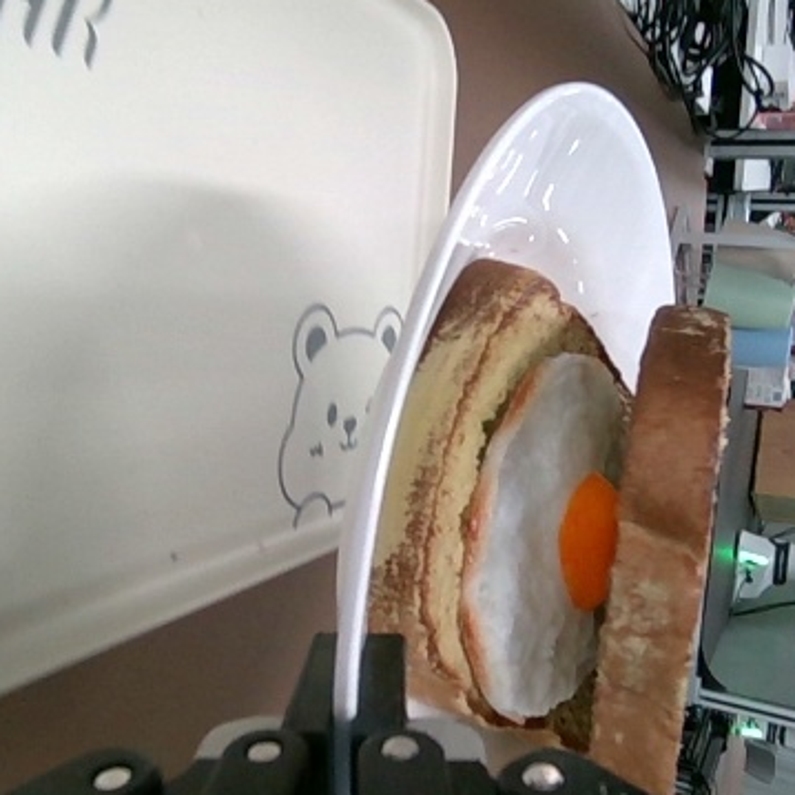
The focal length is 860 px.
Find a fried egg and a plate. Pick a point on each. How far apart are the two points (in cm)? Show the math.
Fried egg: at (541, 543), depth ≈ 20.1 cm
Plate: at (561, 195), depth ≈ 23.8 cm
Difference across the image ≈ 8.9 cm
Depth difference = 23.8 - 20.1 = 3.7 cm
Total distance = √(difference across the image² + depth difference²) = √(8.9² + 3.7²) = 9.6 cm
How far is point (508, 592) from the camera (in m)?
0.20
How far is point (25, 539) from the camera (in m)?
0.25
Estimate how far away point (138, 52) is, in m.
0.27
